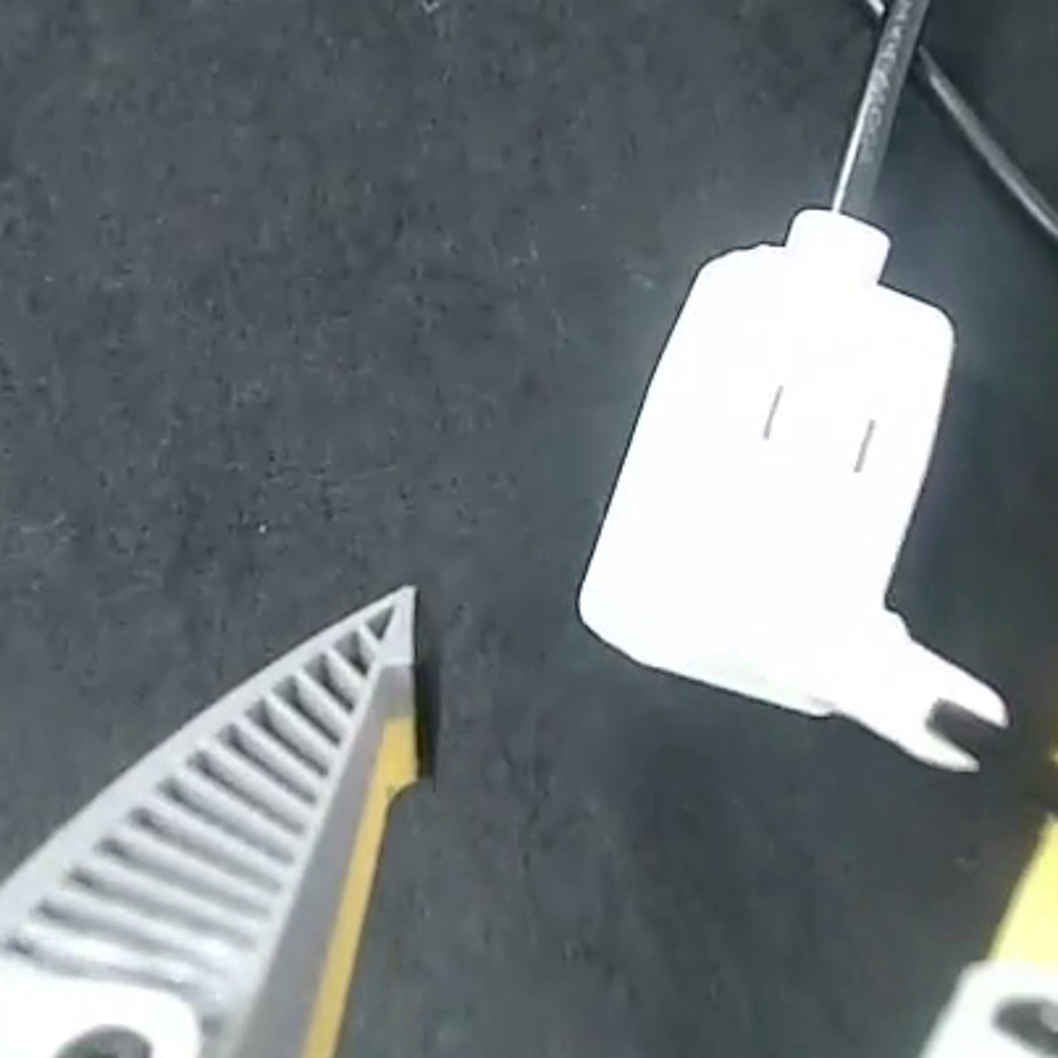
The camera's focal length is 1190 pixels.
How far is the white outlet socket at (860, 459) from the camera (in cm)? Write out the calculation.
Physical size ≈ 4.7 cm
Opposite edges: (775, 705), (916, 301)
Size in the image = sqrt((916 - 775)^2 + (705 - 301)^2) = 428 px
Distance from the camera = focal length * physical size / size in the image = 1190 * 4.7 / 428 = 13.1 cm
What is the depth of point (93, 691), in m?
0.17
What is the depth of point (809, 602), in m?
0.13
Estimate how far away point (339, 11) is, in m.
0.17
